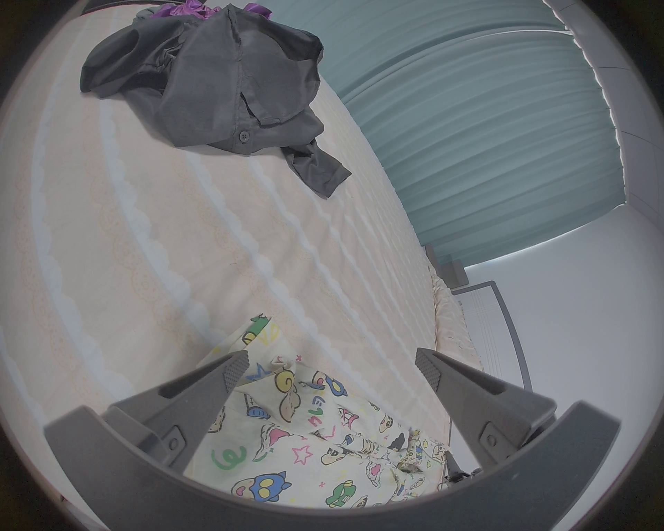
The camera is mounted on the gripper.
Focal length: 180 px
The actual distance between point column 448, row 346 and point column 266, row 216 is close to 84.4 cm.
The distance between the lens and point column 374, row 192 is 59.9 cm.
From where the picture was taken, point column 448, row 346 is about 65.2 cm away.
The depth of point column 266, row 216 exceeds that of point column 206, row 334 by 8.1 cm.
